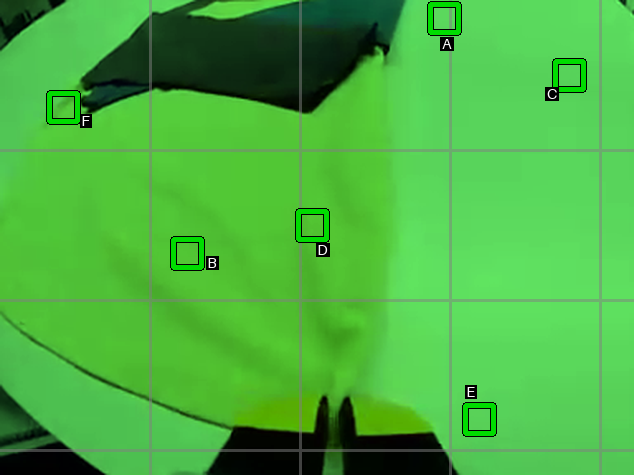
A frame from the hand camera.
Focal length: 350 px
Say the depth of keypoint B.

The depth is 6.4 in.

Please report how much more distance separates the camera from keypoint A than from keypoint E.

Roughly 5.6 in.

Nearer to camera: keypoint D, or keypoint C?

It's keypoint D.

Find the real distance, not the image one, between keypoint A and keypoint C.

About 4.6 in, straight-line.

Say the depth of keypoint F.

It's roughly 11.3 in from the lens.

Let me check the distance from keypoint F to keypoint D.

Around 13.2 in, point to point.

